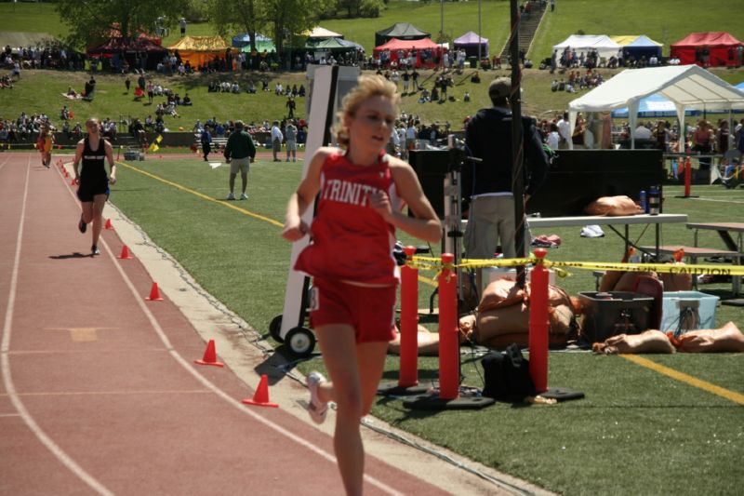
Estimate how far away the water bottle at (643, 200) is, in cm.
1336.7
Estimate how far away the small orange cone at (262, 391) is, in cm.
874.2
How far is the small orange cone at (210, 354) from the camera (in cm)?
1026.6
